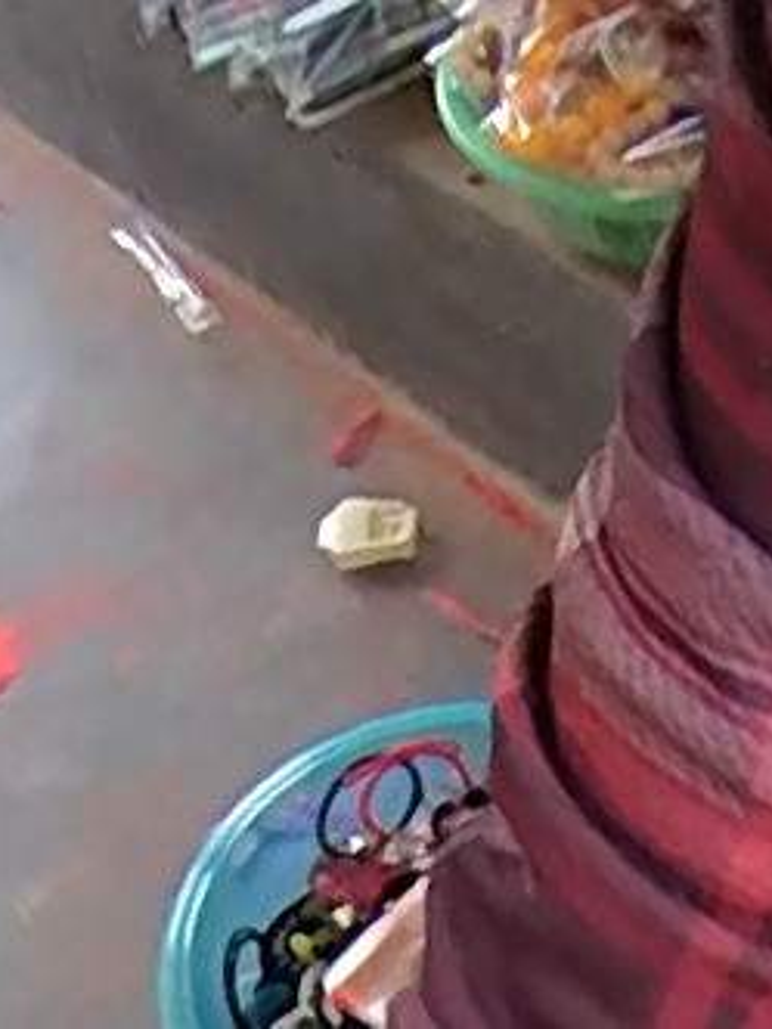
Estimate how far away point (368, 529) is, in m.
0.934
